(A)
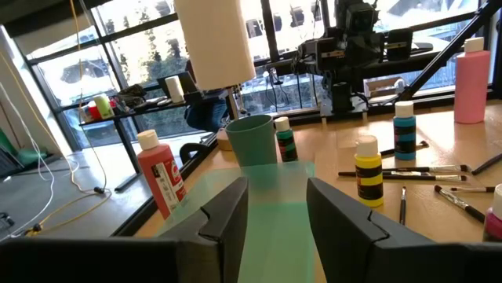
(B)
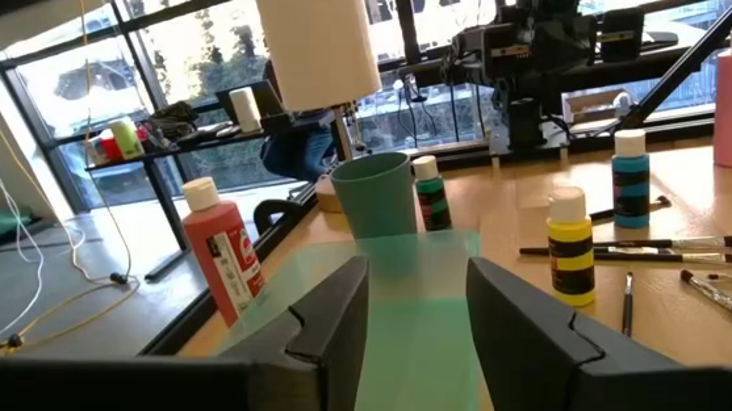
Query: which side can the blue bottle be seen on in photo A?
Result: Right
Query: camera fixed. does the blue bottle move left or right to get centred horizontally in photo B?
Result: Left
